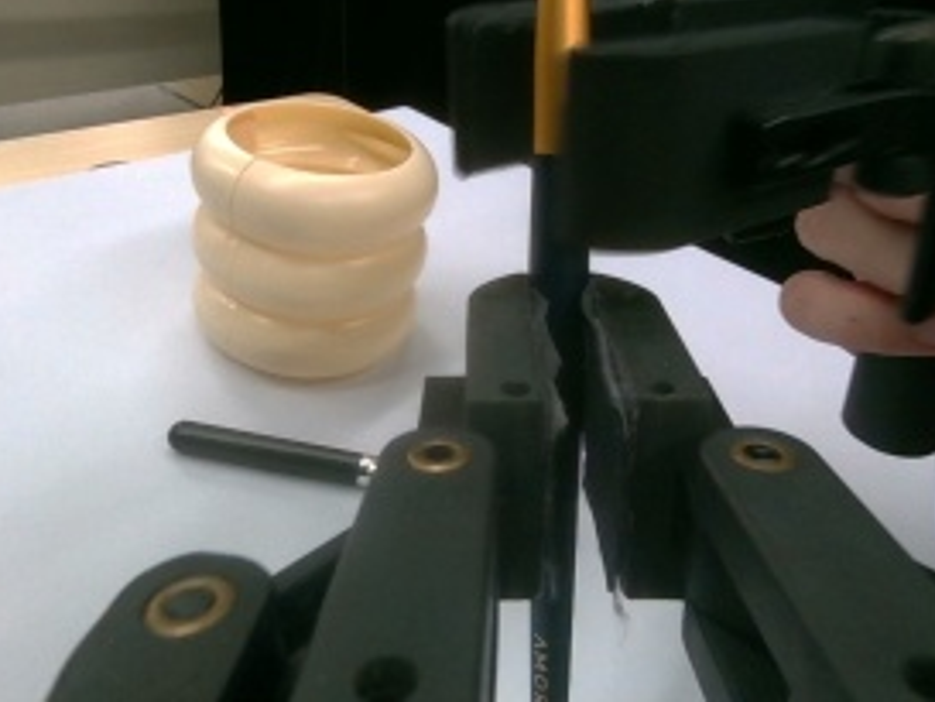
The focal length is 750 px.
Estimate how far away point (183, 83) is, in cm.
169.0
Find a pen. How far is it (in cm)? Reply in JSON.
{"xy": [217, 443], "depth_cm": 28.0}
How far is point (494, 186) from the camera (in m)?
0.555
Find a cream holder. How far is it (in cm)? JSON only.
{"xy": [275, 190], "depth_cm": 28.0}
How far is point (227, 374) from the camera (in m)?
0.326
